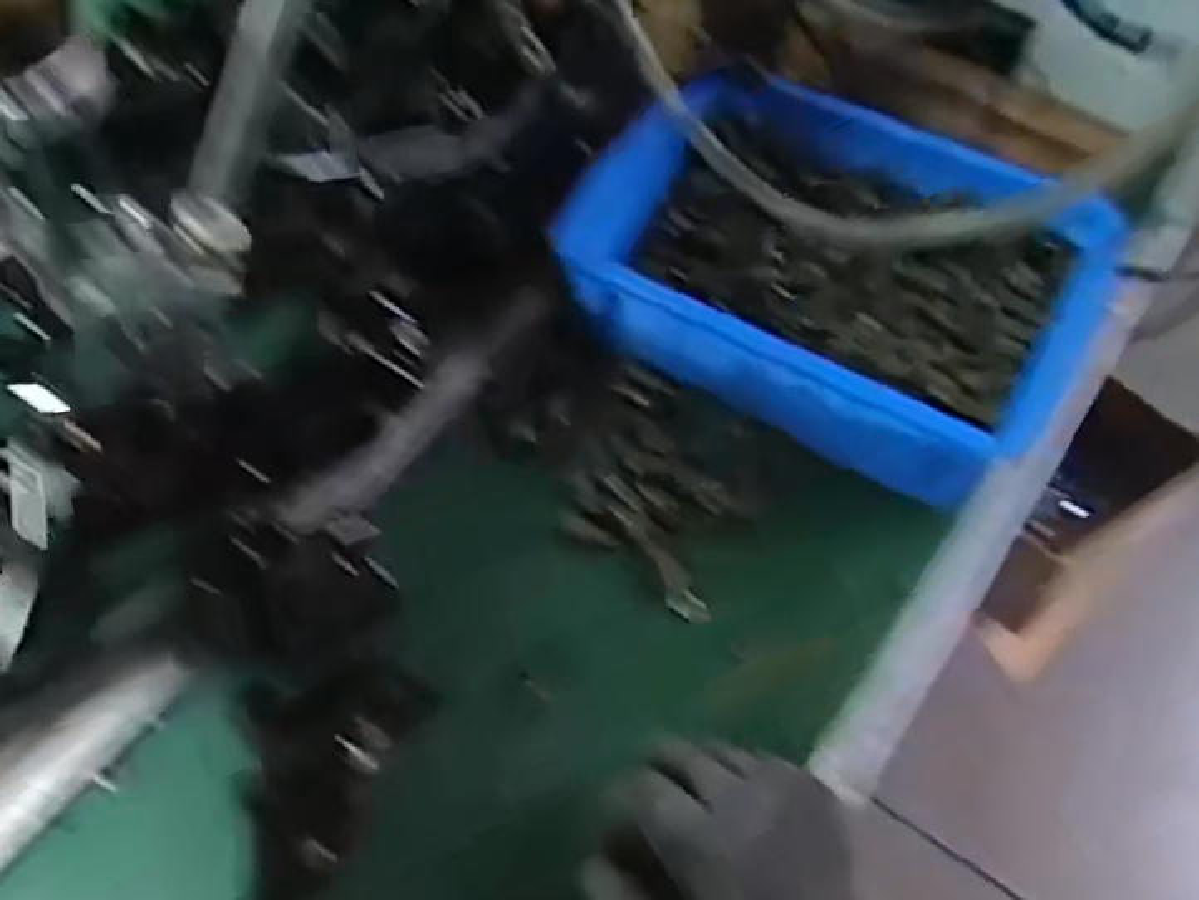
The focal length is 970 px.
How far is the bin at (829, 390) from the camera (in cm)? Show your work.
Opposite edges: (605, 150), (1070, 380)
Physical span ≈ 27.8 cm
Span in pixels = √((1070 − 605)² + (380 − 150)²) = 519 px
Depth = focal length × physical span ÷ span in pixels = 970 × 27.8 ÷ 519 = 52.0 cm
